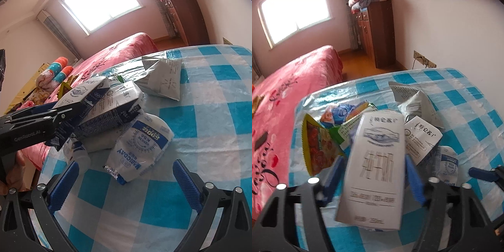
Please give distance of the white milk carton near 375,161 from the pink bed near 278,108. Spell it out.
six hundred eighty-nine millimetres
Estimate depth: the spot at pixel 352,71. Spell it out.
one thousand five hundred three millimetres
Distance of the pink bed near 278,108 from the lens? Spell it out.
four hundred ninety-one millimetres
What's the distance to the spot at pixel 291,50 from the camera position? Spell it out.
one thousand five hundred sixty-one millimetres
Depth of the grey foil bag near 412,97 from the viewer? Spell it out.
two hundred thirty millimetres
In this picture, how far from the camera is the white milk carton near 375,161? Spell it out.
one hundred seven millimetres
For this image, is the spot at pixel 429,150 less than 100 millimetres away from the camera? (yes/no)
no
